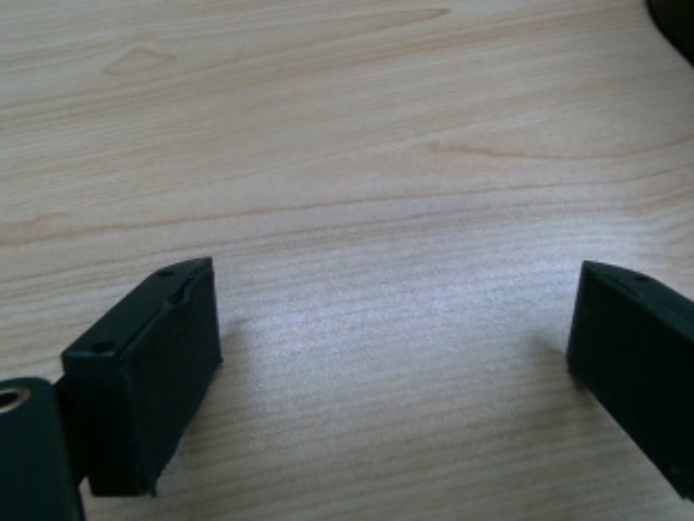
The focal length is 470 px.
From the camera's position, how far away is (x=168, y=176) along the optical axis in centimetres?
12.6

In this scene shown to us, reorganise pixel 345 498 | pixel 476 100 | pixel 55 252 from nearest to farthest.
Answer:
1. pixel 345 498
2. pixel 55 252
3. pixel 476 100

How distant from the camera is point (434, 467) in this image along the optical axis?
0.09 meters

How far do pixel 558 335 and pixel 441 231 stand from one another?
1.43 inches

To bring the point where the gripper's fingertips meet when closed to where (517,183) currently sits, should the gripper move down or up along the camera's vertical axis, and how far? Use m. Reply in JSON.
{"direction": "up", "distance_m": 0.027}

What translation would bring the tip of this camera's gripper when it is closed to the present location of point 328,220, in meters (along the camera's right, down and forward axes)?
(-0.015, -0.017, 0.007)

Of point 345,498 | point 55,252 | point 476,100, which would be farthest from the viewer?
point 476,100

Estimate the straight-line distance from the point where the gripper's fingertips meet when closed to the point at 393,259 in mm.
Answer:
7

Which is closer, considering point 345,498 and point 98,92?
point 345,498

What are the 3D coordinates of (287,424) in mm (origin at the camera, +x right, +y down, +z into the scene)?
(-12, 34, 96)

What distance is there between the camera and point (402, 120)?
0.14 m

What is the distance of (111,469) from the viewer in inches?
2.50

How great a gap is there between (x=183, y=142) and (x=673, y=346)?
0.401 feet

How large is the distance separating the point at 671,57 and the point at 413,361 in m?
0.13

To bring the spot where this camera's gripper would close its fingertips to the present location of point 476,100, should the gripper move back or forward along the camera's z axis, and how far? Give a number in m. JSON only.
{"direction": "forward", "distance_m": 0.028}

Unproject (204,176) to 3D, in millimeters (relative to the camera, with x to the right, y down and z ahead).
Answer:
(-38, -22, 126)

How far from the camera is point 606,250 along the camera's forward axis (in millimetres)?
116

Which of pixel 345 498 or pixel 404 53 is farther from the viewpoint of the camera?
pixel 404 53

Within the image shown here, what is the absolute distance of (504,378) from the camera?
0.10m

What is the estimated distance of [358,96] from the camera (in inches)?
5.53

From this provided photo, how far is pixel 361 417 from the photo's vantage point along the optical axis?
0.10m

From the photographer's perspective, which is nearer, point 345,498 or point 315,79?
point 345,498

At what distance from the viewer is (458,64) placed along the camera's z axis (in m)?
0.15

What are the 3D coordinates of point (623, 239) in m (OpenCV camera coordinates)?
(0.069, -0.005, 0.117)

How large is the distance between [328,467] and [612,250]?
3.35 inches

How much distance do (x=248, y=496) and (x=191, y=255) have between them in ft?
0.18
